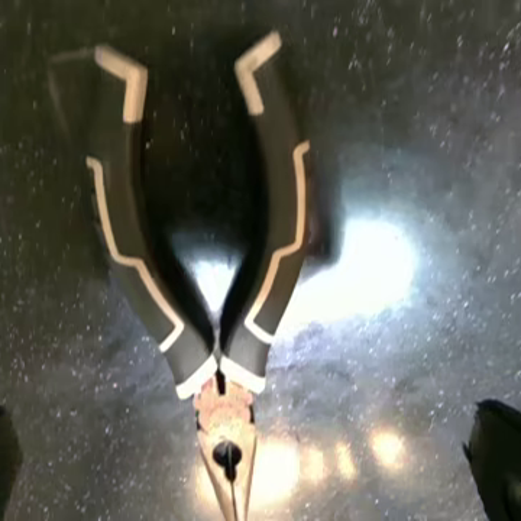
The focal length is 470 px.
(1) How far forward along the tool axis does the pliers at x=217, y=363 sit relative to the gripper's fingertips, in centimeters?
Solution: About 4.0 centimeters, forward only.
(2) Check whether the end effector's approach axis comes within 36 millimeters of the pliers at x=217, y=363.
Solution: Yes.
